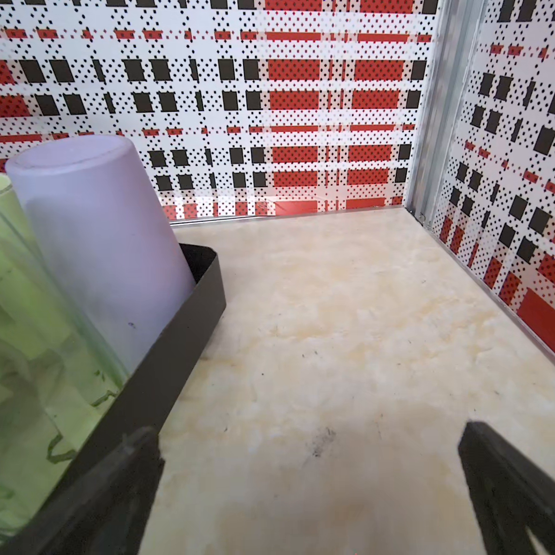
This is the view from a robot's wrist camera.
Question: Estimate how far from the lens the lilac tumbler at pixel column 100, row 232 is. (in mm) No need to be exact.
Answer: 167

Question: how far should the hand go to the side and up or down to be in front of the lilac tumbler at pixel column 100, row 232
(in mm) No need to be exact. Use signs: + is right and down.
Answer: -112, -32

